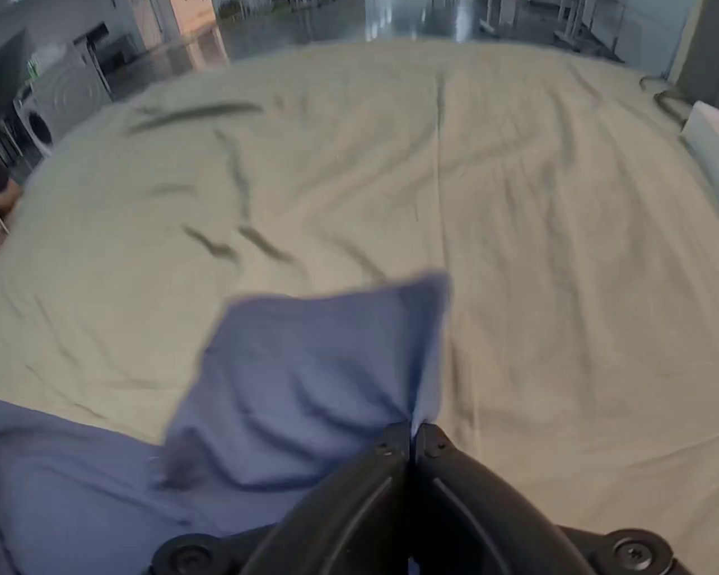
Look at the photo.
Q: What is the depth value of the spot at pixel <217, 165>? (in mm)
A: about 330mm
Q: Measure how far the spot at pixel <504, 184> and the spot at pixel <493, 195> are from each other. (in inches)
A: about 0.8in
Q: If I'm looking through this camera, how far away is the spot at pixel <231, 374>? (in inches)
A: about 7.5in
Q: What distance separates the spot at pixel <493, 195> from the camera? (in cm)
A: about 24.4cm
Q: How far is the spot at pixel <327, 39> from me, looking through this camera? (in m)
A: about 2.391m
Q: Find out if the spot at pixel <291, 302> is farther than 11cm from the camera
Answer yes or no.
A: yes
